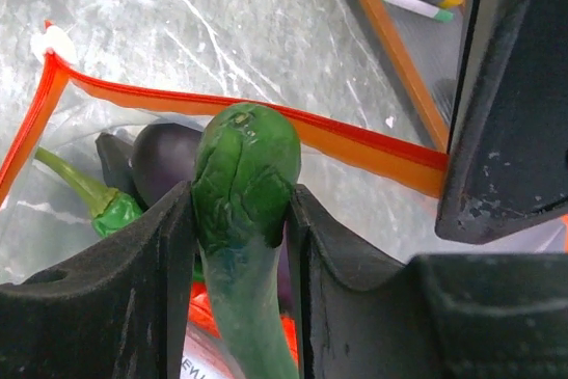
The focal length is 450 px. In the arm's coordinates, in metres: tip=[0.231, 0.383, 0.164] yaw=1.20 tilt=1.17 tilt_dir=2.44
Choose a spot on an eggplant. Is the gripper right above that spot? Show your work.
Eggplant: at (165, 155)
Where the gripper would land: (129, 203)
Error right in the image ~ 0.006 m
Error up in the image ~ 0.021 m
Image right, in the arm's axes = (cos(yaw), sin(yaw)) = (cos(1.20), sin(1.20)) = (0.362, 0.932)
Image up, in the arm's axes = (-sin(yaw), cos(yaw)) = (-0.932, 0.362)
Move = error right * image right + error up * image up = 0.006 * (0.362, 0.932) + 0.021 * (-0.932, 0.362) = (-0.017, 0.013) m
Target = tip + move = (0.231, 0.383) + (-0.017, 0.013) = (0.214, 0.396) m
Distance to move = sqrt((-0.017)**2 + 0.013**2) = 0.021 m
Lined up (within 0.02 m)? 0.021 >= 0.02, so no
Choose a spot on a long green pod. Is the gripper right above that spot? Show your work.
Long green pod: at (247, 191)
Where the gripper would land: (129, 203)
Error right in the image ~ -0.015 m, ignoring height (the point only appears right of the landing spot because of the viewpoint)
Error up in the image ~ -0.002 m
Image right, in the arm's axes = (cos(yaw), sin(yaw)) = (cos(1.20), sin(1.20)) = (0.362, 0.932)
Image up, in the arm's axes = (-sin(yaw), cos(yaw)) = (-0.932, 0.362)
Move = error right * image right + error up * image up = -0.015 * (0.362, 0.932) + (-0.002) * (-0.932, 0.362) = (-0.004, -0.015) m
Target = tip + move = (0.231, 0.383) + (-0.004, -0.015) = (0.227, 0.368) m
Distance to move = sqrt((-0.004)**2 + (-0.015)**2) = 0.016 m
Lined up (within 0.02 m)? 0.016 < 0.02, so yes
